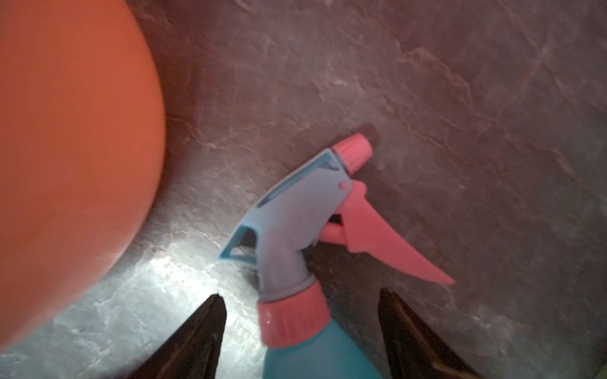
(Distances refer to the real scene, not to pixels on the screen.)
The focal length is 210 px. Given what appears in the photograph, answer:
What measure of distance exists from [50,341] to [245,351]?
4.23 inches

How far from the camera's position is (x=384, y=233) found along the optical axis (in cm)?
9.7

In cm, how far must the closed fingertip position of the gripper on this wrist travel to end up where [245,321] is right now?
4.1

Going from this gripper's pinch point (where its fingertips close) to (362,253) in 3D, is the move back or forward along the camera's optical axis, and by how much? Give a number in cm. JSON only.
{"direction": "forward", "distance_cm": 1.8}

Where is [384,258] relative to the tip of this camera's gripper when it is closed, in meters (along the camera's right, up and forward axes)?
(0.038, 0.019, 0.002)

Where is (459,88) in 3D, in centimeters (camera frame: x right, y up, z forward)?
(8.2, 4.6, 10.9)

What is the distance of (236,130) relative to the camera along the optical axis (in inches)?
4.37

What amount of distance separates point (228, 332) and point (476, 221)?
0.145 m

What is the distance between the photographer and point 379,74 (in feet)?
0.358

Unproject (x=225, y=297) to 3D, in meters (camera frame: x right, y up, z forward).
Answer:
(-0.040, -0.057, 0.115)

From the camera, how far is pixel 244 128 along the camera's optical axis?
0.111 meters

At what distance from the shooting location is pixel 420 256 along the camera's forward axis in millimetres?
98

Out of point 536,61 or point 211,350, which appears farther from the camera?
point 536,61

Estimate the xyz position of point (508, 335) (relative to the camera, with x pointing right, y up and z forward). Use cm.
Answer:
(11.4, -7.7, 11.6)

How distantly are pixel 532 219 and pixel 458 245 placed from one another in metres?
0.041

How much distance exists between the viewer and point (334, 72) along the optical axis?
10.9cm

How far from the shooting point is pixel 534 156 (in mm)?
111

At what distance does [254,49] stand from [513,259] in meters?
0.171

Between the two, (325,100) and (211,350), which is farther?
(325,100)

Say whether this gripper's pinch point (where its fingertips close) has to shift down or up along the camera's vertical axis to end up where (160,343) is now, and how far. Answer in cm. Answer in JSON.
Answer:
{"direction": "down", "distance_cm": 3.0}

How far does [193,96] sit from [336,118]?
0.075 metres

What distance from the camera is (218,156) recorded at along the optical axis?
112 mm

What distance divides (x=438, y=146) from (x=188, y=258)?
0.470 feet

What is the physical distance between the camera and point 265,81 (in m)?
0.110
